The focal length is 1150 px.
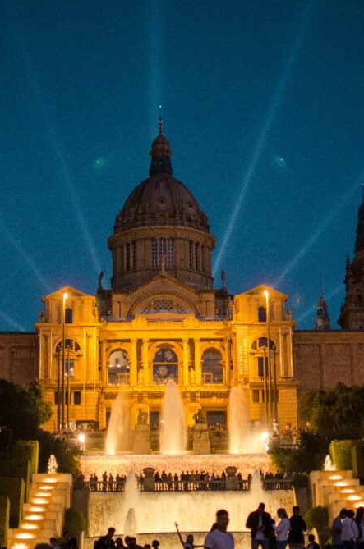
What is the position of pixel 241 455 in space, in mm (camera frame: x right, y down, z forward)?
(3212, 9723, 61080)

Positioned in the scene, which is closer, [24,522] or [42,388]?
[24,522]

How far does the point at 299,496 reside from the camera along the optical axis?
46787mm

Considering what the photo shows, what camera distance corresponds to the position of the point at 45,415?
64.7m

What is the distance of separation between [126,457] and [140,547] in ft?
114

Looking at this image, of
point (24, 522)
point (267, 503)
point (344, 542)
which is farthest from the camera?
point (267, 503)

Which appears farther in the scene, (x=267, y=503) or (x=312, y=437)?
(x=312, y=437)

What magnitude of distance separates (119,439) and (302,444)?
2116 centimetres

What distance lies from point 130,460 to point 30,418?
5.89 metres

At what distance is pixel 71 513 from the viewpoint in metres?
42.5

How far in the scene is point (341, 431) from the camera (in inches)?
2230

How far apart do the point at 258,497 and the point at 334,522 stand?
2012 cm

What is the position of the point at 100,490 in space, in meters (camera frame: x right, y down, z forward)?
(-3.36, 8.92, 47.04)

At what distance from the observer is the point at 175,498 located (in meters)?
45.7

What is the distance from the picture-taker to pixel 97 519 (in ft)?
149

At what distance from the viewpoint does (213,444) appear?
70.4 m

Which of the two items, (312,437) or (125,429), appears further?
(125,429)

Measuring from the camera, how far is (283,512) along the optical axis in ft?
83.4

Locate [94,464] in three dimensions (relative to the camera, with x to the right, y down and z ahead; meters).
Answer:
(-4.61, 10.09, 60.34)

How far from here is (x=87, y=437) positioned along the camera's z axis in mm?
69752

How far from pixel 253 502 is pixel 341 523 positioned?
2036 cm

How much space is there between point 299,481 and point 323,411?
695 inches

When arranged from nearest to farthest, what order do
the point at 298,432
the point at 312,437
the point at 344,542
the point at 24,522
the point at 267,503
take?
the point at 344,542 → the point at 24,522 → the point at 267,503 → the point at 312,437 → the point at 298,432
